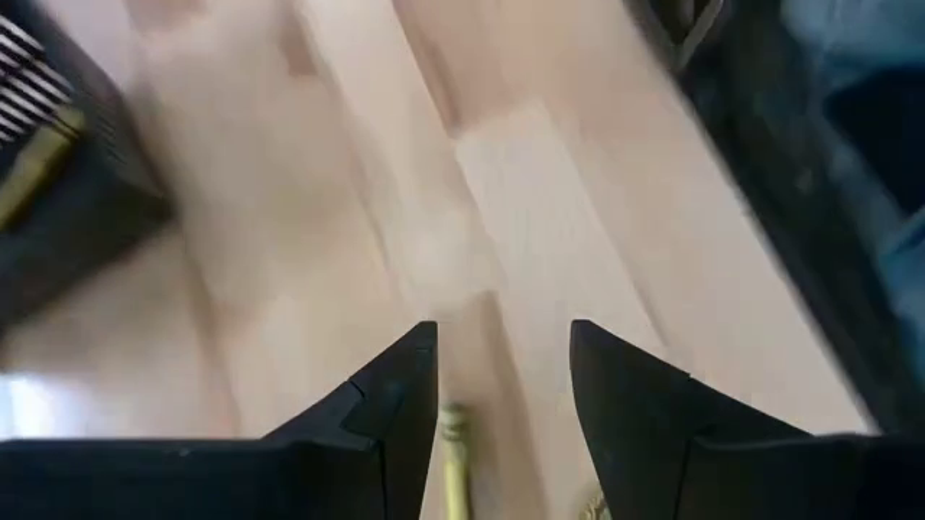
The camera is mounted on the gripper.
The yellowish crayon at <451, 455> — how much sideways and how much up or down to line up? Give it in cm.
Answer:
1.6cm left, 7.4cm down.
Along the approach axis only, how far from the fingertips to the yellowish crayon at <451, 455>? Give it in cm.
Answer:
Around 4.6cm.
